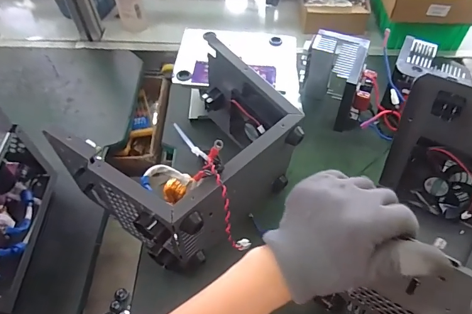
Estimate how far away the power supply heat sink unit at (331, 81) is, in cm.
61.3
